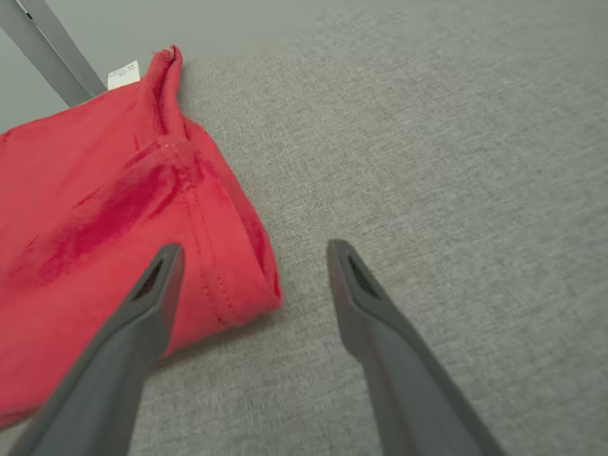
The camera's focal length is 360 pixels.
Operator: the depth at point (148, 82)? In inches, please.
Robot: About 8.4 in from the camera.
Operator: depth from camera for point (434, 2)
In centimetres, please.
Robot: I'd say 23.1 cm.
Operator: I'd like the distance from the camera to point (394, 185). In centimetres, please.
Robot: 15.0 cm or so.
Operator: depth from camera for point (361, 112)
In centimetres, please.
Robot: It's roughly 17.9 cm from the lens.
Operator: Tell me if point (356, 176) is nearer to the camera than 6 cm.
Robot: nope
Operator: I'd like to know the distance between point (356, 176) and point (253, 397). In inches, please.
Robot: Best guess: 3.7 in.
